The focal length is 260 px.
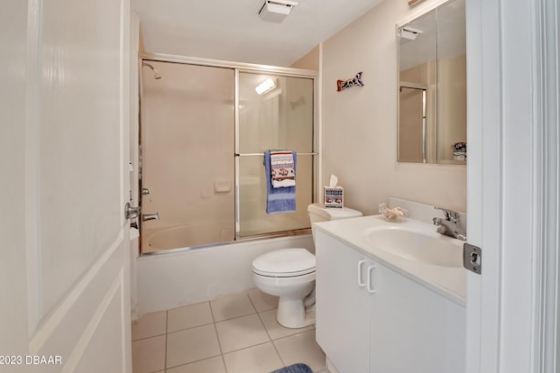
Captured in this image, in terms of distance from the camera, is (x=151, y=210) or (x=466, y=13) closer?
(x=466, y=13)

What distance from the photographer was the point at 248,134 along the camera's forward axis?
99.0 inches

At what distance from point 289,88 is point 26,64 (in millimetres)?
2435

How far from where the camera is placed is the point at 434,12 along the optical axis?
1431 millimetres

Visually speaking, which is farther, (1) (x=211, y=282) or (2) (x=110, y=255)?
(1) (x=211, y=282)

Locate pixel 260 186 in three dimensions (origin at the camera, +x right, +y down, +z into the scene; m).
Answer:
(-0.20, 0.00, 2.62)

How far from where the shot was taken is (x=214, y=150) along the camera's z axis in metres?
2.80

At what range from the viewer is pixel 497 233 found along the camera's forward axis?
1.78 feet

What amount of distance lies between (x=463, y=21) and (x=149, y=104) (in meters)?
2.52

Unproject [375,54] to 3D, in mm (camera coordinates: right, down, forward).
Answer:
(660, -913, 1820)

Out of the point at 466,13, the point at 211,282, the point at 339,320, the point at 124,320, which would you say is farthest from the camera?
the point at 211,282

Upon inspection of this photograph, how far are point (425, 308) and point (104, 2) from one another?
132cm

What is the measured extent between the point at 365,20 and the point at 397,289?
1.86 metres

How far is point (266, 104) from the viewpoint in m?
2.63

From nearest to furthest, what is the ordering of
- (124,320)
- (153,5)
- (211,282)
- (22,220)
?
1. (22,220)
2. (124,320)
3. (153,5)
4. (211,282)

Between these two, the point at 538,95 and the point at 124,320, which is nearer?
the point at 538,95

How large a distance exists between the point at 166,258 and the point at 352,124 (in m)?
1.84

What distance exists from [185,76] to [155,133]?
2.21 feet

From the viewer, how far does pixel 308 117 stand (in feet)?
8.72

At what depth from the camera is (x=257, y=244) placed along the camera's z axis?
2.41 meters

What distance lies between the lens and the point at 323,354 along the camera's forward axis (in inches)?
62.7

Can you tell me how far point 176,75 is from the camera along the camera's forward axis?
2.64 meters

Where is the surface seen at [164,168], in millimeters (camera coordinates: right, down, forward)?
(-1192, -191, 2702)
